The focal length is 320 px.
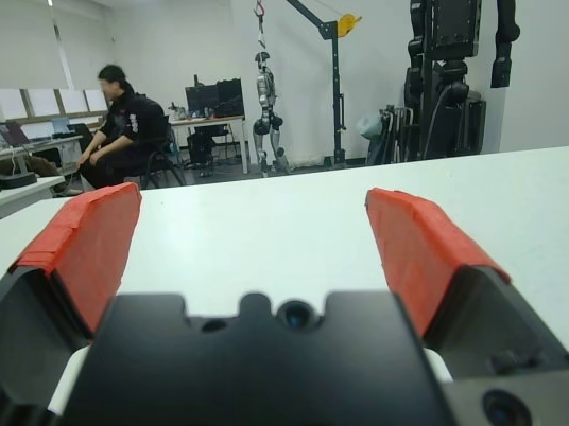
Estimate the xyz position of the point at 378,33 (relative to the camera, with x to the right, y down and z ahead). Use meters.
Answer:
(0.800, -1.545, 2.878)

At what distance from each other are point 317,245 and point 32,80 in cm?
483.1

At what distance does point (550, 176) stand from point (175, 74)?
4.99 meters

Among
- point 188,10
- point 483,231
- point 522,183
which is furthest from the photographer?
point 188,10

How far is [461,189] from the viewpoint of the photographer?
1.764 ft

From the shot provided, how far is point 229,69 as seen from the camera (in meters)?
4.49

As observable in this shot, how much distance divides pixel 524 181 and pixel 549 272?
12.67 inches

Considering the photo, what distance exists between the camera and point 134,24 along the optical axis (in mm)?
4571

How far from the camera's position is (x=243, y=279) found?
1.031 feet

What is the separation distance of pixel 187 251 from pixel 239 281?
0.11m

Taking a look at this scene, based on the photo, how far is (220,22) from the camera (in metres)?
4.32

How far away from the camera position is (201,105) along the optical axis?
357.4cm

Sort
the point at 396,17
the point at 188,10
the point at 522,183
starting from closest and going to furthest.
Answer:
the point at 522,183 → the point at 396,17 → the point at 188,10

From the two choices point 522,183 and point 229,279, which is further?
point 522,183

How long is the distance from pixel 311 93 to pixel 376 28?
29.00 inches

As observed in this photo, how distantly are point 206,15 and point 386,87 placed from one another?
2.85 m

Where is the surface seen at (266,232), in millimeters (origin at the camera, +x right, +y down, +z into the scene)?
(-24, 26, 429)

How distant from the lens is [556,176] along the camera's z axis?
1.818 ft

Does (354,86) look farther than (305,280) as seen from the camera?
Yes

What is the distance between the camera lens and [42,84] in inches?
150.22

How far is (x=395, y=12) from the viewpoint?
2.81 metres

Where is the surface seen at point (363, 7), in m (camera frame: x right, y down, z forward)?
(0.665, -1.744, 2.836)
